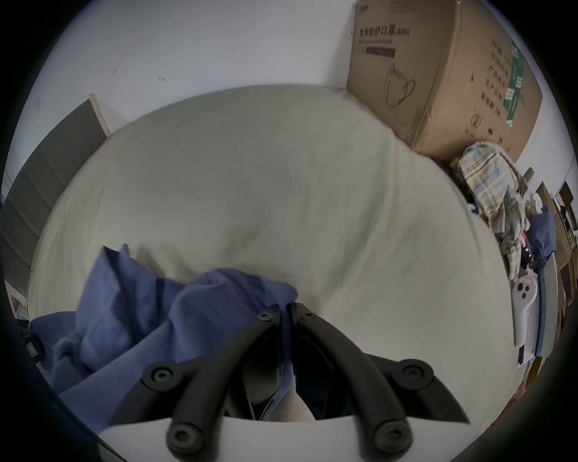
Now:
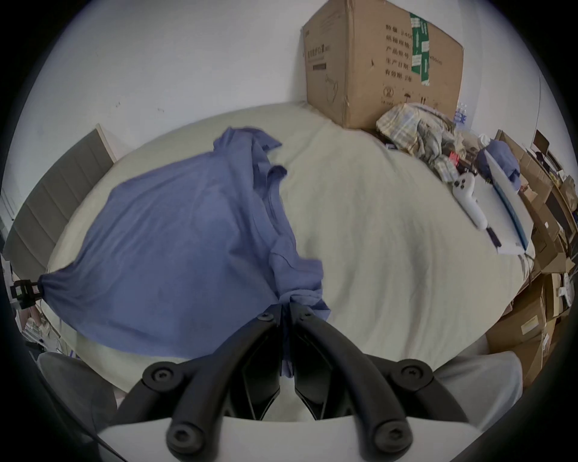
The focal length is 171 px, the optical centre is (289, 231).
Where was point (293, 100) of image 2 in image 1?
[330, 84]
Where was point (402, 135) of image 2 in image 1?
[488, 196]
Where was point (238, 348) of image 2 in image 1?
on the gripper
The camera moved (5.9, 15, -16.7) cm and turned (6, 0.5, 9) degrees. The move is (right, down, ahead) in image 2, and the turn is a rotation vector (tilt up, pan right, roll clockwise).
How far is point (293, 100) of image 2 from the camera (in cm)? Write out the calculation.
In image 1: (330, 84)
Lens distortion: too large to triangulate
Estimated depth ≈ 84.3 cm
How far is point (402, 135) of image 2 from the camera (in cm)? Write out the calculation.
In image 1: (488, 196)
Lens distortion: too large to triangulate
Estimated depth ≈ 34.4 cm
